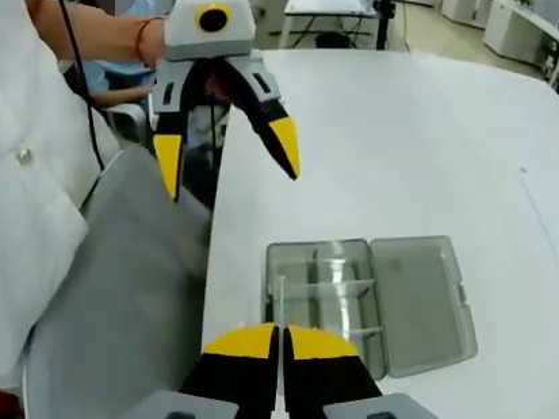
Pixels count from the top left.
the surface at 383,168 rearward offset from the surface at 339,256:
10.0 cm
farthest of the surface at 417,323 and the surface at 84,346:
the surface at 417,323
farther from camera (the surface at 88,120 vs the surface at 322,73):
the surface at 322,73
